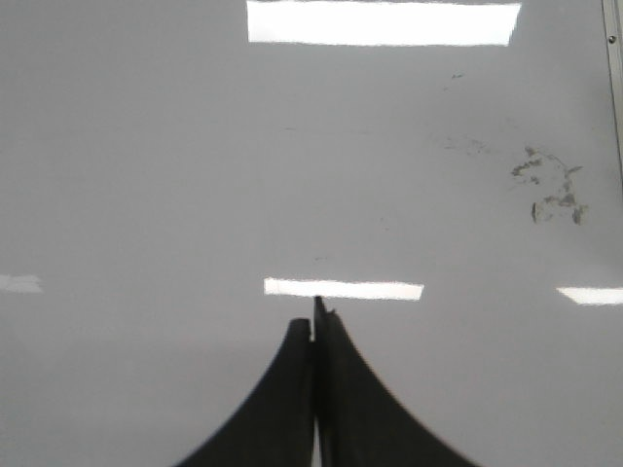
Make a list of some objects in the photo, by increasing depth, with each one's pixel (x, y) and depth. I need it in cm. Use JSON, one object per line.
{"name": "white ceiling light", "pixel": [582, 296], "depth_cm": 33.9}
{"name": "white ceiling light", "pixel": [393, 291], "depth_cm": 34.0}
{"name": "white ceiling light", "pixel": [325, 22], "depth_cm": 37.8}

